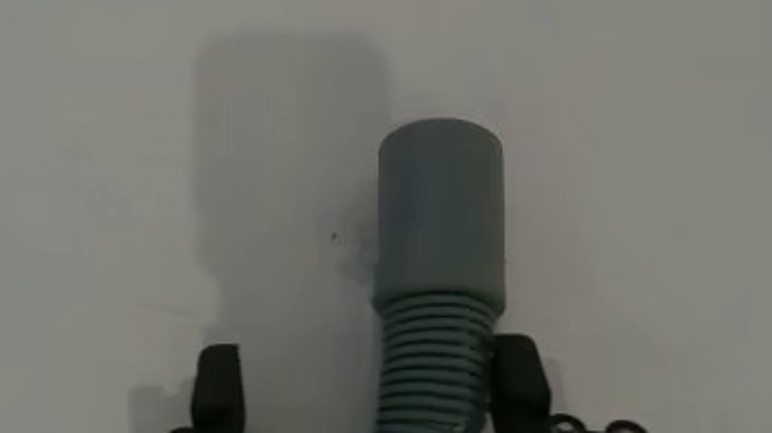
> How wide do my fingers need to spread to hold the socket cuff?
To grasp the socket cuff, the gripper must open about 2.4 centimetres.
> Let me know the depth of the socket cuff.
The camera is separated from the socket cuff by 16.8 centimetres.
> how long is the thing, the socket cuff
In real life, the socket cuff is about 3.6 centimetres long.
